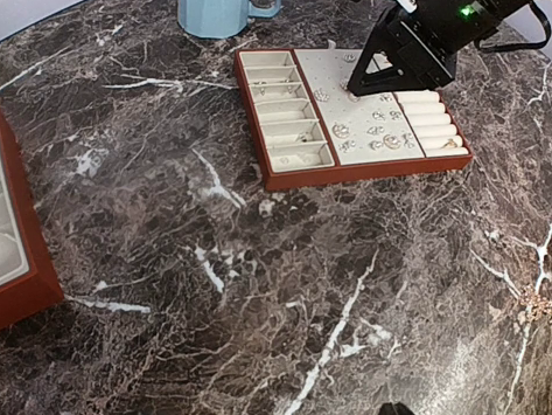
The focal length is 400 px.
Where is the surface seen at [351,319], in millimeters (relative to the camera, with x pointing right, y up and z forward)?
(58, -84, 291)

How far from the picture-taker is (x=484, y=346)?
0.295 meters

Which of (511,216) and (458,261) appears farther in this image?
(511,216)

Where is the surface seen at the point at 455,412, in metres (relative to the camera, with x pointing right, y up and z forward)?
(0.142, -0.159, 0.265)

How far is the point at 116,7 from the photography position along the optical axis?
1.411ft

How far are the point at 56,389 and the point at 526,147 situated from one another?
542 millimetres

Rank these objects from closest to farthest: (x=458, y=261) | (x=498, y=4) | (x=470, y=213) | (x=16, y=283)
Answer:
1. (x=16, y=283)
2. (x=498, y=4)
3. (x=458, y=261)
4. (x=470, y=213)

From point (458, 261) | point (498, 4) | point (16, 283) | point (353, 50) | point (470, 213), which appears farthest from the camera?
point (353, 50)

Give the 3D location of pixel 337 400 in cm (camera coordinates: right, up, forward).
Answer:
(4.5, -13.6, 26.0)

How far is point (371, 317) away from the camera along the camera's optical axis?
0.965ft

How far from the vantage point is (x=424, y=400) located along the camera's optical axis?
0.875 feet

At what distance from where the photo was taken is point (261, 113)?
0.346m

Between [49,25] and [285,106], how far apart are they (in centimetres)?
31.6

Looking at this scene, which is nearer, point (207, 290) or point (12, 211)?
point (12, 211)

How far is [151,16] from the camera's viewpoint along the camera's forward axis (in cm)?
42.8

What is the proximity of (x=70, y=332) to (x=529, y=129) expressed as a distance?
551 mm

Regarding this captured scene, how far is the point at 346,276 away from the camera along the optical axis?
12.11 inches

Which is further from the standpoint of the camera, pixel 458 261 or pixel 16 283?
pixel 458 261

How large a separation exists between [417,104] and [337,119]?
0.323ft

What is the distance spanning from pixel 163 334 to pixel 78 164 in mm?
166

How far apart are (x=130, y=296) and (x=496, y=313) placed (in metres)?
0.307

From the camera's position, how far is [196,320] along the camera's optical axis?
0.272 m

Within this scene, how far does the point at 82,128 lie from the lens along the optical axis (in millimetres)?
335
